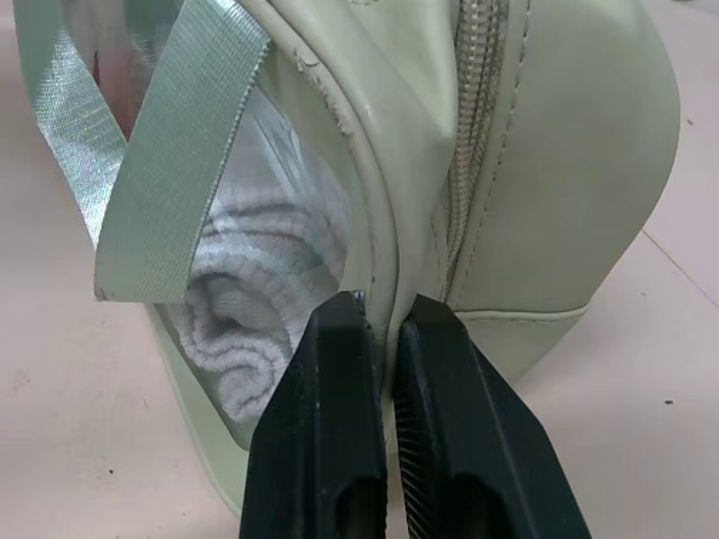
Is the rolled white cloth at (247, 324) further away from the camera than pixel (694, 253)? no
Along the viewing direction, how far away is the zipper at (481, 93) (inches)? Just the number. 3.7
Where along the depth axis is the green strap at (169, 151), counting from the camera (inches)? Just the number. 3.8
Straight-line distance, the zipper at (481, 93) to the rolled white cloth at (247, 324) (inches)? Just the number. 3.8
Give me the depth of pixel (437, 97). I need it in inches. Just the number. 3.3
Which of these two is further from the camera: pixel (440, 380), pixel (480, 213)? pixel (480, 213)
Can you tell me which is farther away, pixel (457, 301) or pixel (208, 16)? pixel (457, 301)
